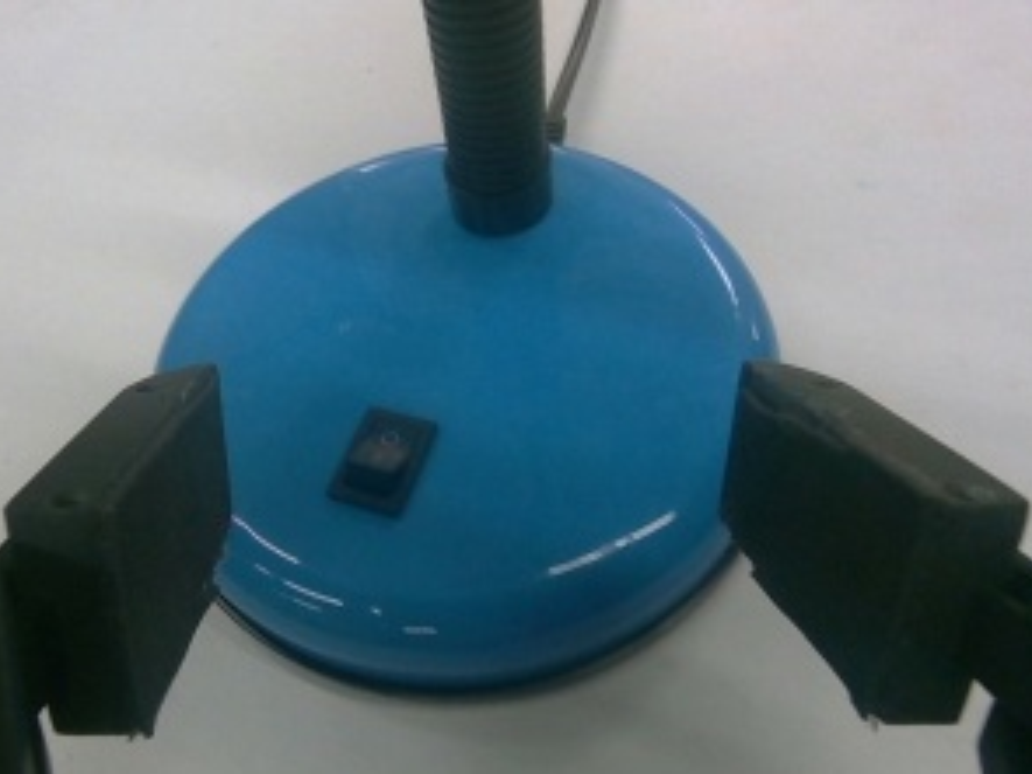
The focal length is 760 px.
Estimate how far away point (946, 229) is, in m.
0.193
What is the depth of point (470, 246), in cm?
17.6
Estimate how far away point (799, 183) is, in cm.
20.8
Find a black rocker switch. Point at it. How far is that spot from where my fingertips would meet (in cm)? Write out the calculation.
Where the fingertips would meet: at (482, 464), depth ≈ 11.2 cm
Black rocker switch: at (390, 446), depth ≈ 14.8 cm
Forward = object depth - fingertip depth = 14.8 - 11.2 = 3.6 cm
Right of the fingertips ≈ -1.5 cm
Down from the fingertips ≈ -0.1 cm
Straight-line distance = √(forward² + right² + down²) = √(3.6² + (-1.5)² + (-0.1)²) = 3.9 cm
